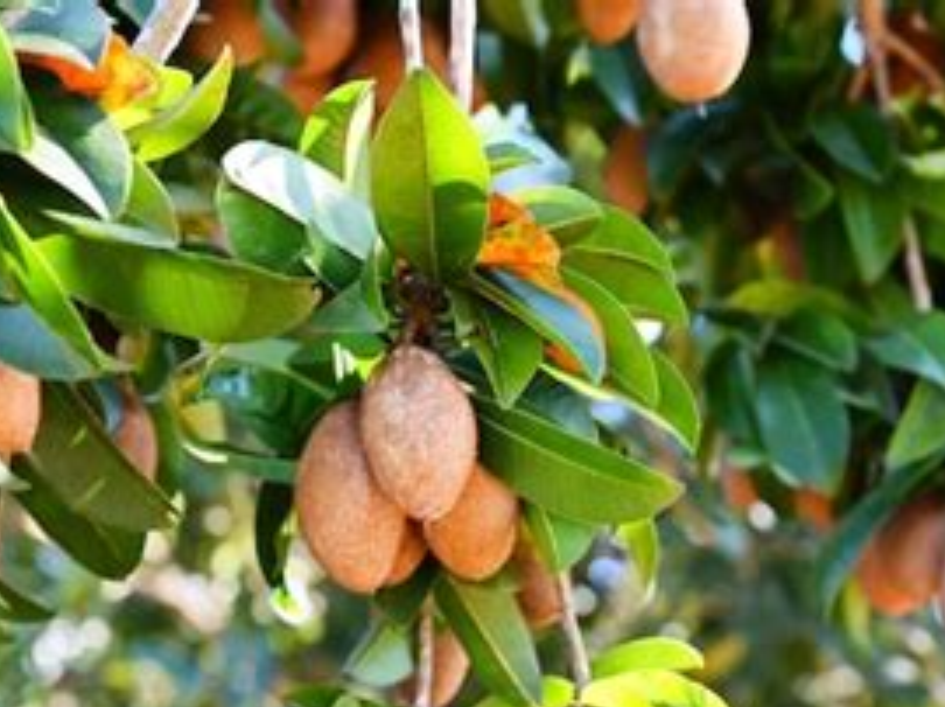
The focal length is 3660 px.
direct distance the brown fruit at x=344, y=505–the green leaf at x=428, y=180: 0.4 feet
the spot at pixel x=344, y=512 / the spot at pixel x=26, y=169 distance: 0.6 feet
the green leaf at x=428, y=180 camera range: 4.5 feet
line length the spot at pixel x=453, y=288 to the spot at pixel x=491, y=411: 0.2 feet
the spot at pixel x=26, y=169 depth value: 4.3 feet
